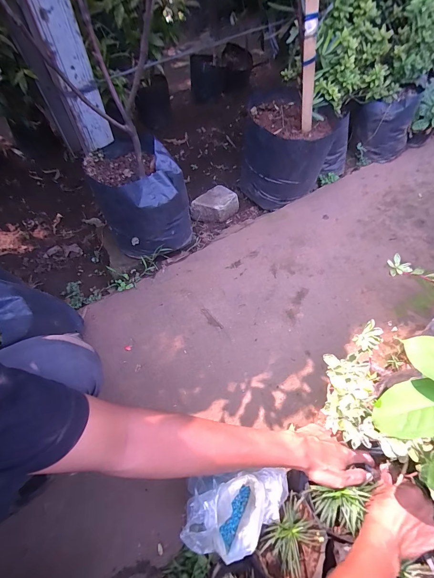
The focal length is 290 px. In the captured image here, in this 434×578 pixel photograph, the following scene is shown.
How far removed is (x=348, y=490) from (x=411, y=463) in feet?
0.340

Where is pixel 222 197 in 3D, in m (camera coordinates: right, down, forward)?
(0.019, -0.292, 0.916)

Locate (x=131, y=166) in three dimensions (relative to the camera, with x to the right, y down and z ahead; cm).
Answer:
(-21.2, -30.3, 71.0)

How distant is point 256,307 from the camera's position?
28.53 inches

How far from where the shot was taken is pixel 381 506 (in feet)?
1.323

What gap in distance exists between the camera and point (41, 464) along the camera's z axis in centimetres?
27.0

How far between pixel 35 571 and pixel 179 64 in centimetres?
189.9

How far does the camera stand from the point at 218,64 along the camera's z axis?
4.165ft

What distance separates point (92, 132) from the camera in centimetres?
66.2

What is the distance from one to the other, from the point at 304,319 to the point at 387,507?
0.383 m

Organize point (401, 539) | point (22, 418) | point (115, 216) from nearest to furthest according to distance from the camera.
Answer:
1. point (22, 418)
2. point (401, 539)
3. point (115, 216)

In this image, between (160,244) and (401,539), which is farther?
(160,244)

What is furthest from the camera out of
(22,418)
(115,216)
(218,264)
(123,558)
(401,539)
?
(218,264)

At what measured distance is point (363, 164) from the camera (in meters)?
1.008

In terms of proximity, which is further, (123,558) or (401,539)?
(123,558)

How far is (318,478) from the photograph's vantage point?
0.420 metres

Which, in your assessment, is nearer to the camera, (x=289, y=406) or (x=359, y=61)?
(x=289, y=406)

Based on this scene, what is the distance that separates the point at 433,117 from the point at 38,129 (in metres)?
1.369

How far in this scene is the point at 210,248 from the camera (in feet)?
2.734

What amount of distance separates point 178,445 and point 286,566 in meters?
0.256

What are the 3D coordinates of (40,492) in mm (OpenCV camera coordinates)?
(-316, 364, 512)

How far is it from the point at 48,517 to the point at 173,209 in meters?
0.646

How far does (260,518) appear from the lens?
0.408m
